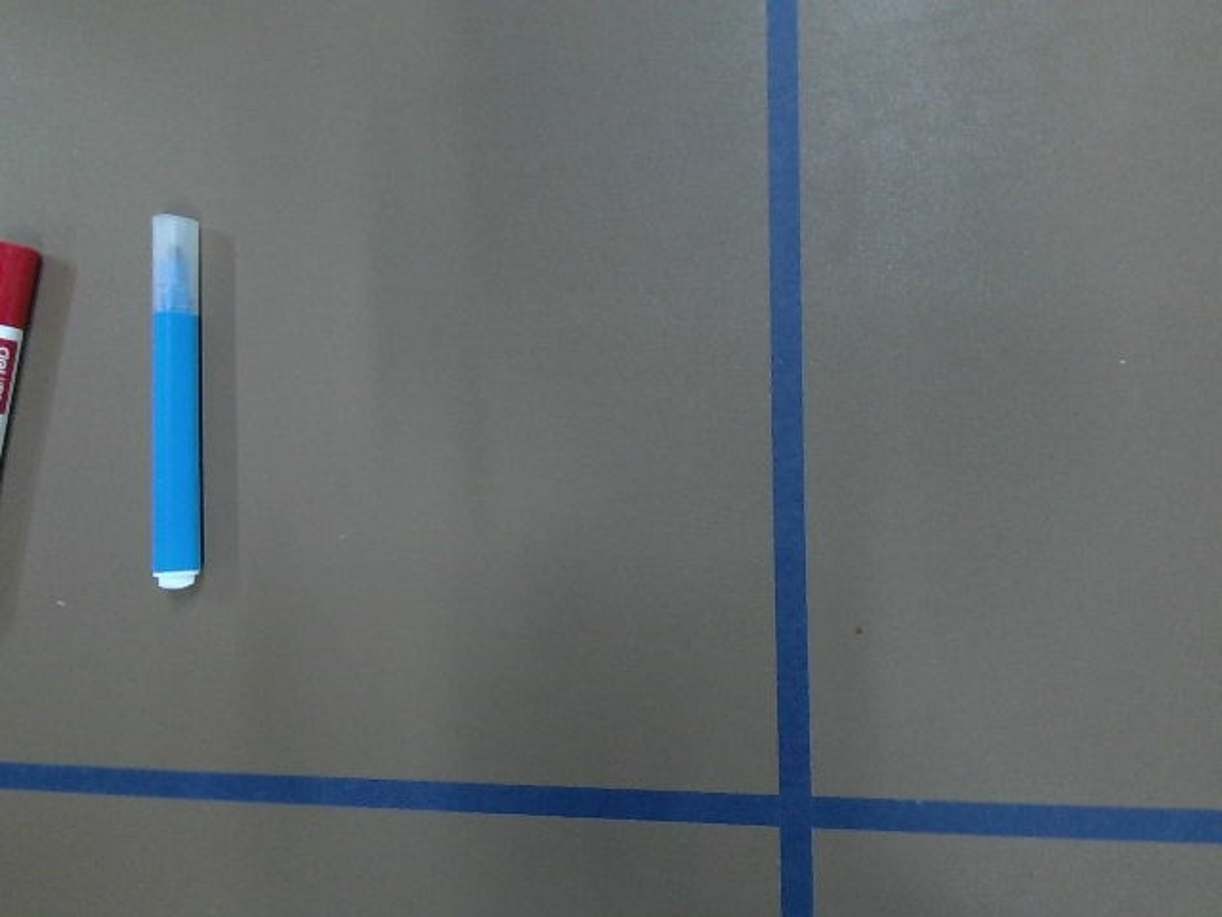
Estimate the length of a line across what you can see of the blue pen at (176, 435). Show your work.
Actual size ≈ 13.4 cm
Edges: (176, 216), (176, 587)
Size in the image = 587 - 216 = 371 px
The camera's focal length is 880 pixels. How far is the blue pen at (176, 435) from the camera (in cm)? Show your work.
Depth = focal length · actual size / size in the image = 880 · 13.4 / 371 = 31.8 cm
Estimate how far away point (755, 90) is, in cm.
29.5
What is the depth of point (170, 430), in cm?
31.4
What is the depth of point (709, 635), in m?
0.288
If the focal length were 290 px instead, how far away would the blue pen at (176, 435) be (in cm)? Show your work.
Depth = focal length · actual size / size in the image = 290 · 13.4 / 371 = 10.5 cm
